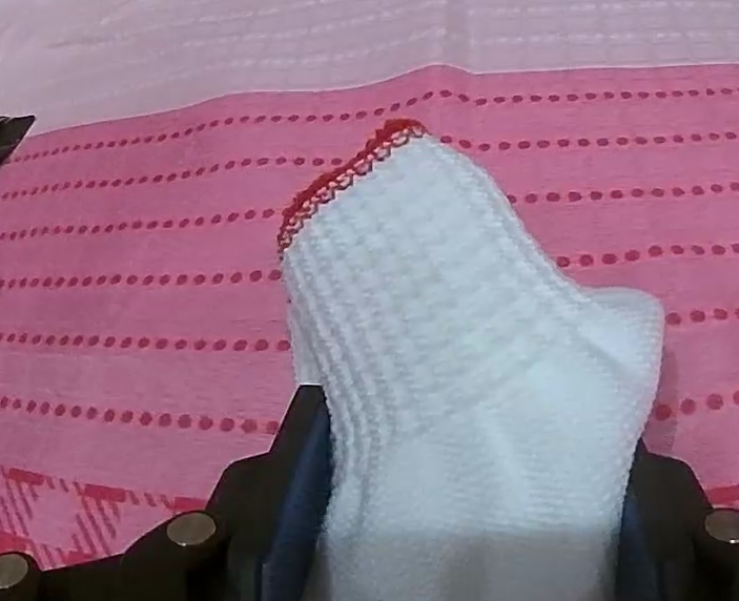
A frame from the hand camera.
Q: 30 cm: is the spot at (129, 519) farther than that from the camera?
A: nope
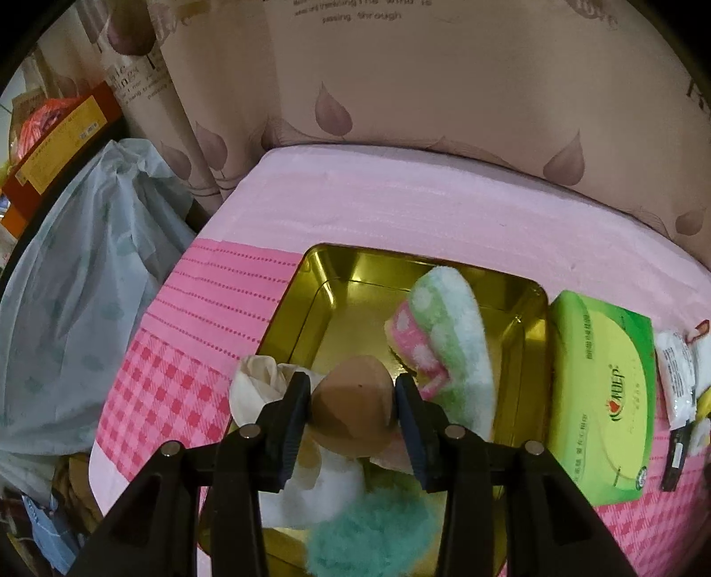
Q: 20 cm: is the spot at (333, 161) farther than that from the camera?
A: yep
